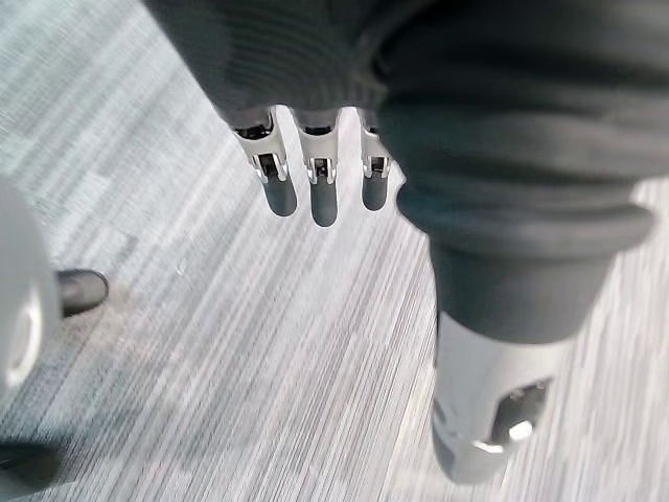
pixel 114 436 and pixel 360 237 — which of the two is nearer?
pixel 114 436

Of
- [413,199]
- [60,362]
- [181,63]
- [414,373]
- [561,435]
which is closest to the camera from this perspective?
[413,199]

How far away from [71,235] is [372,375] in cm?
55.6

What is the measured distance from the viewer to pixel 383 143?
6.2cm

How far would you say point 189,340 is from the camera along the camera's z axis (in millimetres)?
492

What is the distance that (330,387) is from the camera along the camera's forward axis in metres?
0.590

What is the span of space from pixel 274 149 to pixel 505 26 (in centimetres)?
10.4

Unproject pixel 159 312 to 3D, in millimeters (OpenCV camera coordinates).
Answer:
(-283, 79, 479)

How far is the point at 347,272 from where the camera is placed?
63.0 cm

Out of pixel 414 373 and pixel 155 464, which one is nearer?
pixel 155 464

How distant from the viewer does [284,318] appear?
0.560 metres

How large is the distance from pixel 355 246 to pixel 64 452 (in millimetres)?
548

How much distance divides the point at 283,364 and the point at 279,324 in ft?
0.230

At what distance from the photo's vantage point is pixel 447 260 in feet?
0.201

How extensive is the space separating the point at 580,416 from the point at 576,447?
3.91 inches

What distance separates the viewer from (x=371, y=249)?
2.176 ft

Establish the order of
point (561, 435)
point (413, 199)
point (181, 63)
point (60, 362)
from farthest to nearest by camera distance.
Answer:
point (561, 435), point (181, 63), point (60, 362), point (413, 199)

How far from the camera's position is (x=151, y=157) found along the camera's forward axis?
0.498 meters

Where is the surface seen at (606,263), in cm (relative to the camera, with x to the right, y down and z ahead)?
(4.6, 0.0, 5.5)

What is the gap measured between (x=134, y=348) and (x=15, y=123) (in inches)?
13.93

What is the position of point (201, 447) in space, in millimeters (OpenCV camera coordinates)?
(-222, 289, 485)

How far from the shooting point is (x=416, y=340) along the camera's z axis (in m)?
0.704

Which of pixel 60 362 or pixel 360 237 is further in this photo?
pixel 360 237
